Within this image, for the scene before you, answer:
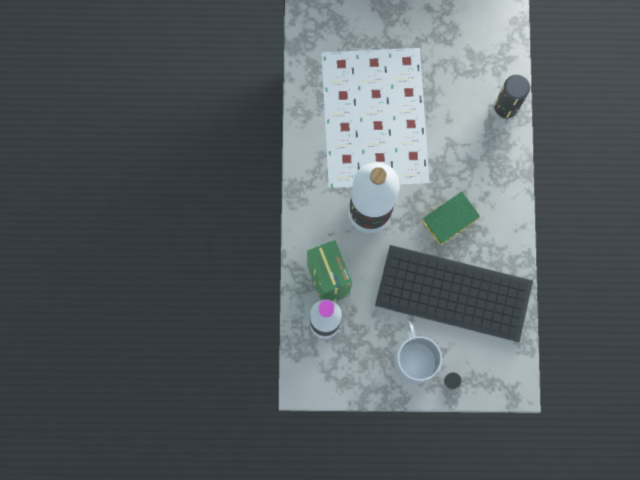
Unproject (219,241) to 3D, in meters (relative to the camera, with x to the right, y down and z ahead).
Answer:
(-0.279, 0.004, 3.196)

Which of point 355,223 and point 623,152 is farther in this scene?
point 623,152

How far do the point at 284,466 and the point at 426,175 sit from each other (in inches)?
41.39

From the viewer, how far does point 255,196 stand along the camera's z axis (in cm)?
322.2

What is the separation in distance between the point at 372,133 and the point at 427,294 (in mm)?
361

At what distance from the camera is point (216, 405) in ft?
10.196

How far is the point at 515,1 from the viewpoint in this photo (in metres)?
2.479

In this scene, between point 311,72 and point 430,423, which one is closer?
point 311,72

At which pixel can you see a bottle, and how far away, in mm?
(373,197), 2127 mm

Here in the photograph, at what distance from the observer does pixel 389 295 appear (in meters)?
2.338

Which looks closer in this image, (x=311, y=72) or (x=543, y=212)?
(x=311, y=72)

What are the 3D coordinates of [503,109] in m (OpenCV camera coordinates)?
(0.379, -0.270, 2.378)

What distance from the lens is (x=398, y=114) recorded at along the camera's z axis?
7.963ft

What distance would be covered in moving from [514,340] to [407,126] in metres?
0.498

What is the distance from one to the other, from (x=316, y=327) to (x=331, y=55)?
24.18 inches

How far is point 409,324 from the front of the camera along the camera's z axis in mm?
2261

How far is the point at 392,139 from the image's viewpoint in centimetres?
241.6

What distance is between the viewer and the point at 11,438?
3.086 meters
